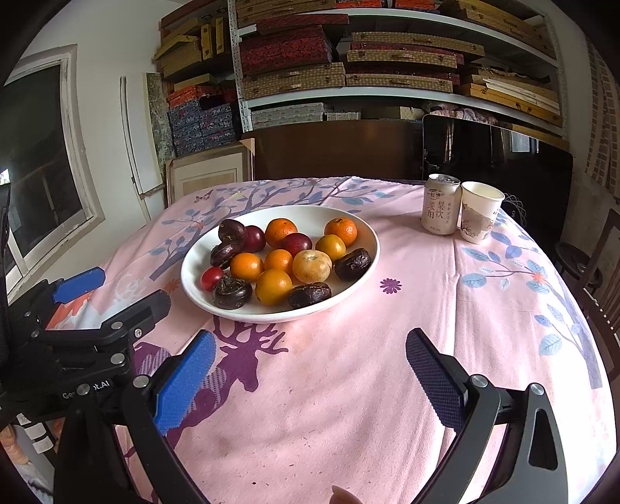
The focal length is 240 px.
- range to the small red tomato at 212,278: 0.260 m
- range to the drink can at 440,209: 0.323 m
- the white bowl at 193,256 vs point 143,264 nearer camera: the white bowl at 193,256
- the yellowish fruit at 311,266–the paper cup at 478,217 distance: 0.259 m
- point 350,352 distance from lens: 0.204 m
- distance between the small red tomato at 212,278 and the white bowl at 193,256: 0.073 m
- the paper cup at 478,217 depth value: 0.287 m
